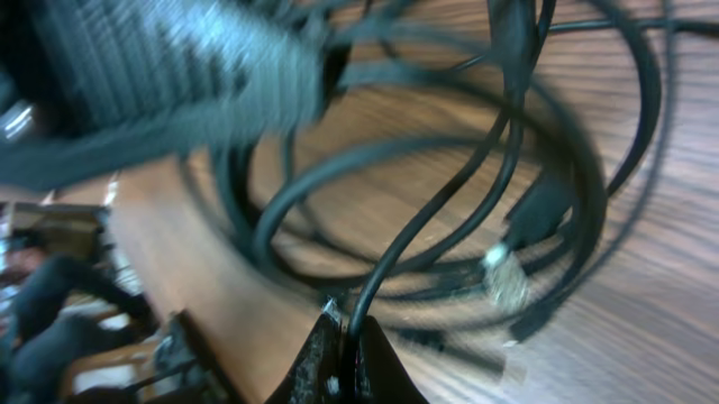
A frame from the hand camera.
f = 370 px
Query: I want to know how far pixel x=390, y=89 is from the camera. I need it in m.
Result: 0.300 meters
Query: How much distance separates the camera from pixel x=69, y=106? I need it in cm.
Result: 7.6 centimeters
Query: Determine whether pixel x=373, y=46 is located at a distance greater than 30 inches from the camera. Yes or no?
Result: No
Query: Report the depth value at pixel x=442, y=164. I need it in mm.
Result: 266 millimeters
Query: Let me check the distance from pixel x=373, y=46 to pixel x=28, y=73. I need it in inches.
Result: 10.9 inches
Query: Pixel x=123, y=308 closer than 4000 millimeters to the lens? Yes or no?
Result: Yes
